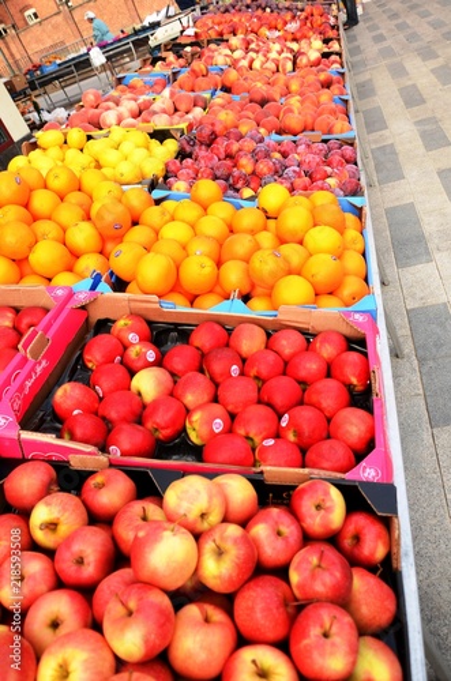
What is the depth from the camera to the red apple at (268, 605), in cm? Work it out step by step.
Opposite edges: (264, 575), (265, 643)
Real span across the line of sight ≈ 15.7 cm
Apparent span = √((265 − 264)² + (643 − 575)²) = 68 px
Focal length ≈ 450 px
Distance = focal length × real span ÷ apparent span = 450 × 15.7 ÷ 68 = 103.9 cm
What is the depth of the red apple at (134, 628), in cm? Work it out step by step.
Opposite edges: (138, 582), (138, 663)
Real span across the line of sight ≈ 17.0 cm
Apparent span = 663 − 582 = 81 px
Distance = focal length × real span ÷ apparent span = 450 × 17.0 ÷ 81 = 94.4 cm
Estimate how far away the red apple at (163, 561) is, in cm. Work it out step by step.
Opposite edges: (165, 521), (166, 591)
Real span across the line of sight ≈ 16.3 cm
Apparent span = √((166 − 165)² + (591 − 521)²) = 70 px
Distance = focal length × real span ÷ apparent span = 450 × 16.3 ÷ 70 = 104.8 cm
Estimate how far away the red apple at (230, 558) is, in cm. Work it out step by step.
Opposite edges: (225, 522), (225, 594)
Real span across the line of sight ≈ 17.3 cm
Apparent span = 594 − 522 = 72 px
Distance = focal length × real span ÷ apparent span = 450 × 17.3 ÷ 72 = 108.1 cm
